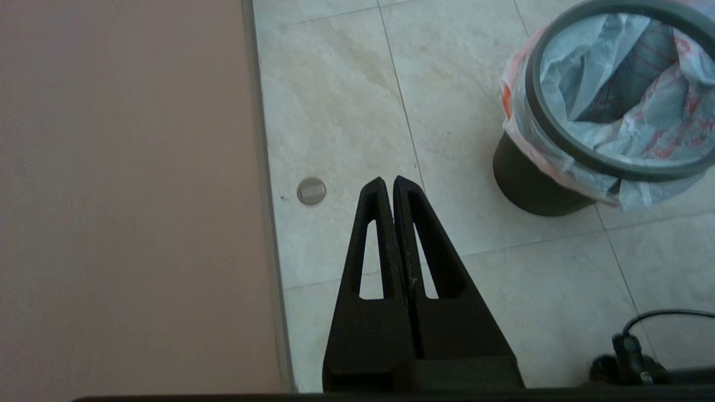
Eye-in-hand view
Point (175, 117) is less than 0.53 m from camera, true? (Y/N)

Y

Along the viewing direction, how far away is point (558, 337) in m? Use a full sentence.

From the lens, point (558, 337) is about 0.610 m away.

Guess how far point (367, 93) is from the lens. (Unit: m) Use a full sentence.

Measured from the camera, point (367, 93) is 0.784 m away.

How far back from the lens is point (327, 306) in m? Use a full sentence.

In this image, the depth of point (327, 306) is roughly 0.663 m.

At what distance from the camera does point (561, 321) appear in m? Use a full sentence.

The distance from the camera to point (561, 321) is 0.617 m.

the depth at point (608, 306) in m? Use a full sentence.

In camera coordinates, point (608, 306) has a depth of 0.626 m.

